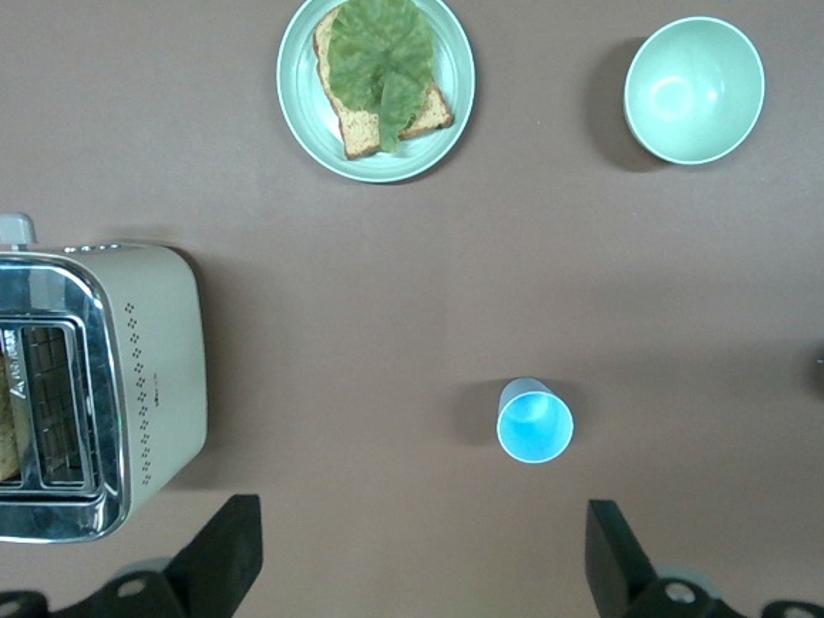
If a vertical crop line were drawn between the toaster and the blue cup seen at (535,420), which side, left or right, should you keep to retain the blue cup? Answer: Right
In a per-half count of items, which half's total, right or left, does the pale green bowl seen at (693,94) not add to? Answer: Left
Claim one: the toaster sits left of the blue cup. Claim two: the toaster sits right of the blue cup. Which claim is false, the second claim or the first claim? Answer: The second claim
